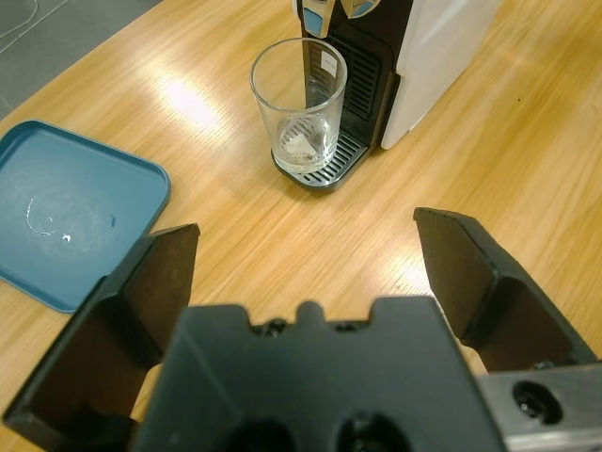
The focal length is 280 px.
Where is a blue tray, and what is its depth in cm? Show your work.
Position in the image: (80, 198)
Edges: (36, 298), (94, 142)
Apparent size = sqrt((94 - 36)^2 + (298 - 142)^2) = 166 px
True size: about 17.8 cm
Depth = focal length * true size / apparent size = 280 * 17.8 / 166 = 30.0 cm
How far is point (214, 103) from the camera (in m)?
0.34
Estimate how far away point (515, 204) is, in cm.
28.2
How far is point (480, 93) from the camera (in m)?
0.33
